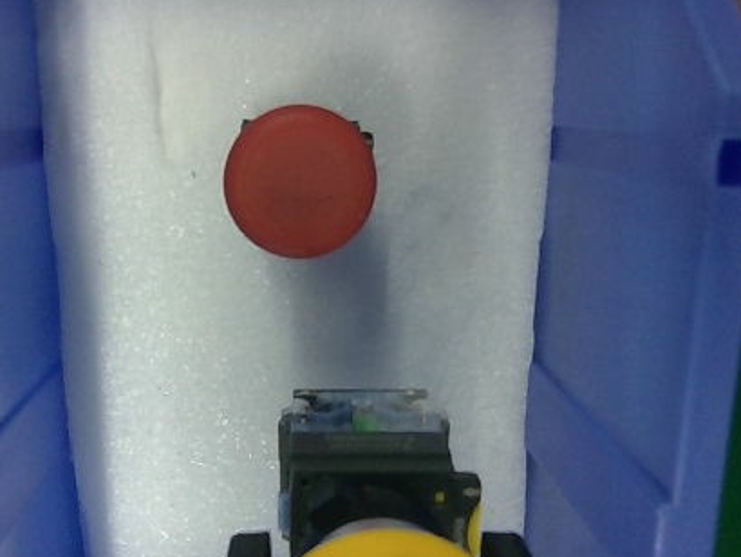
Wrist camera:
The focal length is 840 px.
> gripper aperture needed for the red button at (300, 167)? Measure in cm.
4.0
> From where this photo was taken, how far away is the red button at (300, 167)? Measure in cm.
21.9
